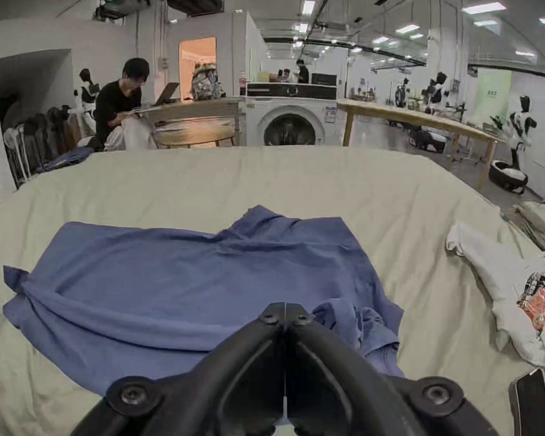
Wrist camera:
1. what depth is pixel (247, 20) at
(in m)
4.40 metres
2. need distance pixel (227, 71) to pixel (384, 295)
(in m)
6.51 metres
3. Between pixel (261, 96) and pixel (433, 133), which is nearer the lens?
Pixel (261, 96)
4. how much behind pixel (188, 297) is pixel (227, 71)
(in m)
4.82 metres
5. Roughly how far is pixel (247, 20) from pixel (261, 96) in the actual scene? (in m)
5.70 metres
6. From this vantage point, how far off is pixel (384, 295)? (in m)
0.26 metres
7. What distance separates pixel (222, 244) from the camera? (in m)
0.36 metres
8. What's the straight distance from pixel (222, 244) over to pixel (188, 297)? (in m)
0.11 metres
